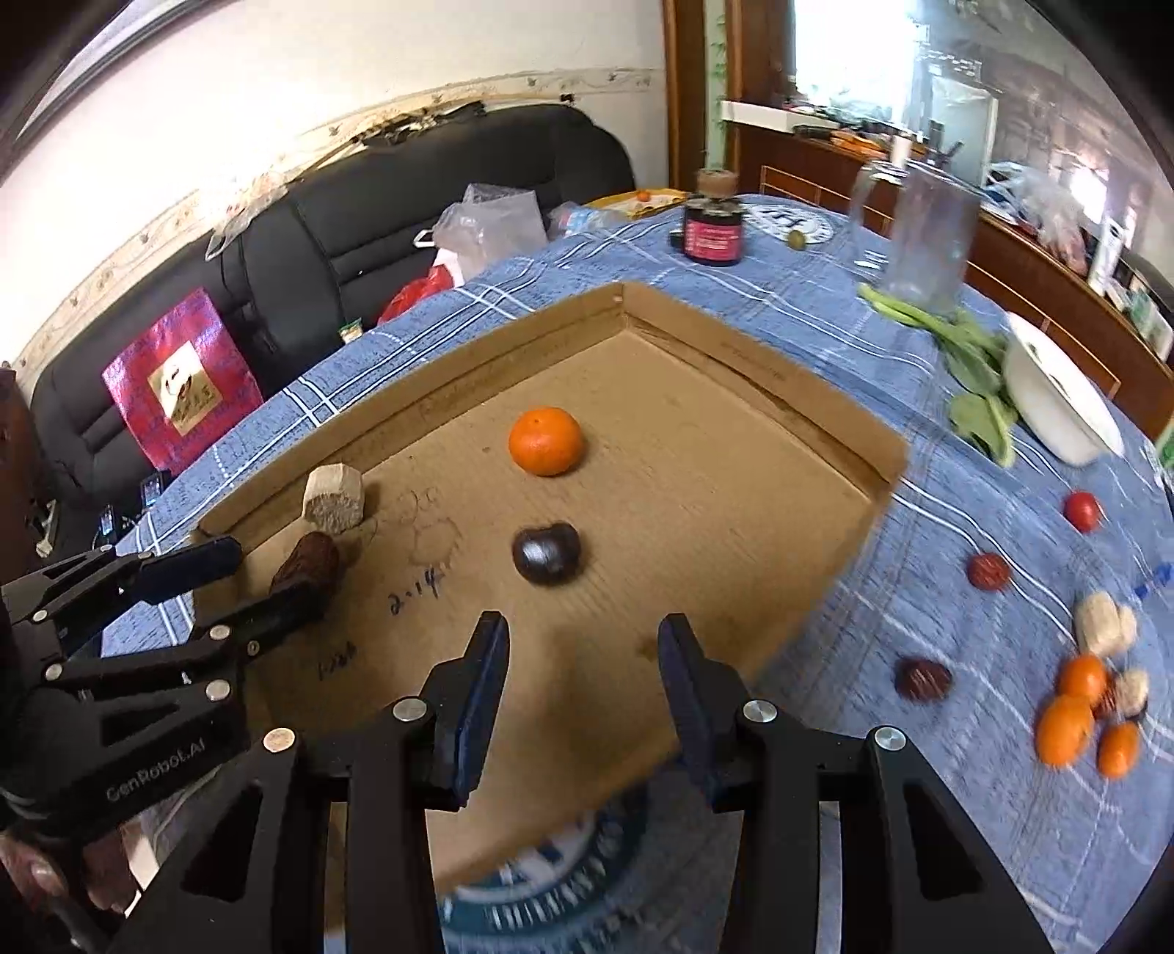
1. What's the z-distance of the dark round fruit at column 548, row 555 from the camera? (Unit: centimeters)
16.7
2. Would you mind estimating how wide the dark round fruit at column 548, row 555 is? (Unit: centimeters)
2.7
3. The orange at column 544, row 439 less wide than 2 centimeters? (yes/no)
no
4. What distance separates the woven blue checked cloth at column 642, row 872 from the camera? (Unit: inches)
4.5
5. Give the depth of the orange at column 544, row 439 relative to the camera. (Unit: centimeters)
19.7
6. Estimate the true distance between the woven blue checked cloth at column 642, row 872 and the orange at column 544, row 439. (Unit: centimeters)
17.8
